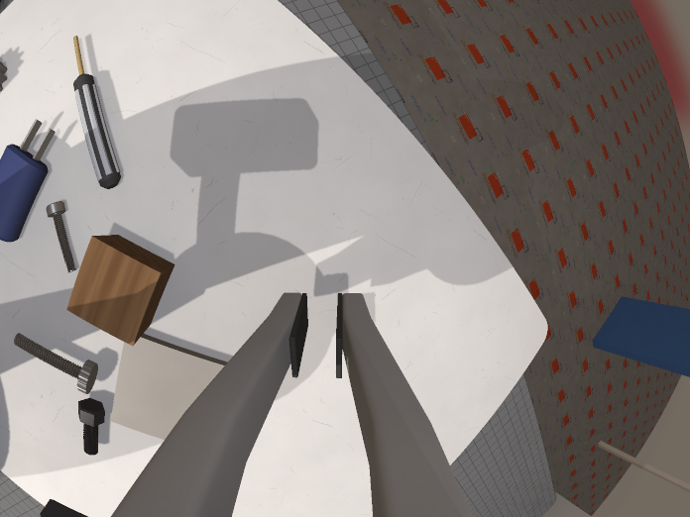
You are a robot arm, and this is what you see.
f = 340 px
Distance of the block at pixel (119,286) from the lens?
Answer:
The image puts the block at pixel (119,286) at a depth of 122 millimeters.
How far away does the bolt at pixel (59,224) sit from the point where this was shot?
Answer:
The bolt at pixel (59,224) appears at a camera distance of 132 millimeters.
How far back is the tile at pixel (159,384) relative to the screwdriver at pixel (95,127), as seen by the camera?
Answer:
The tile at pixel (159,384) is farther from the camera than the screwdriver at pixel (95,127) by 27 millimeters.
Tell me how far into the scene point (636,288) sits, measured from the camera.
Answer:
Seen from the camera, point (636,288) lies at a depth of 1836 millimeters.
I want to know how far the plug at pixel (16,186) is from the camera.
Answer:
The camera's distance to the plug at pixel (16,186) comes out to 110 millimeters.
